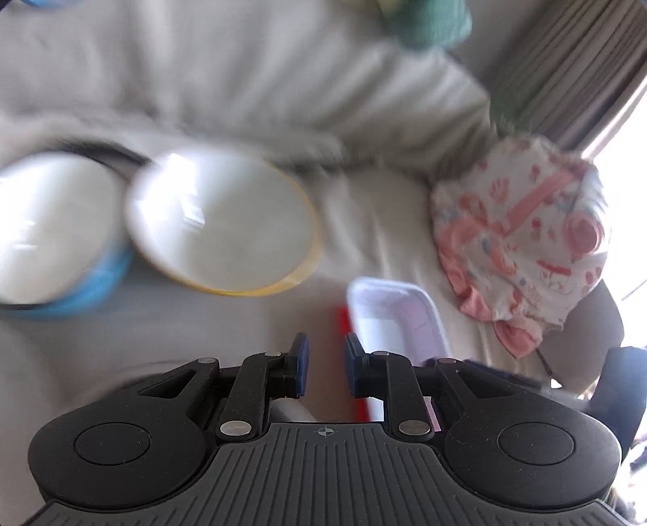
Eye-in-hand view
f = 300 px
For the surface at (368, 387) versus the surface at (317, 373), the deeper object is the surface at (317, 373).
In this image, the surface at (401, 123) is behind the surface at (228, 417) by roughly 466 millimeters.
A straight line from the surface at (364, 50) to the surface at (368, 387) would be 479 millimeters long.
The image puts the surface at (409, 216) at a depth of 499 millimeters.
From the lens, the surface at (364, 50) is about 384 millimeters away.
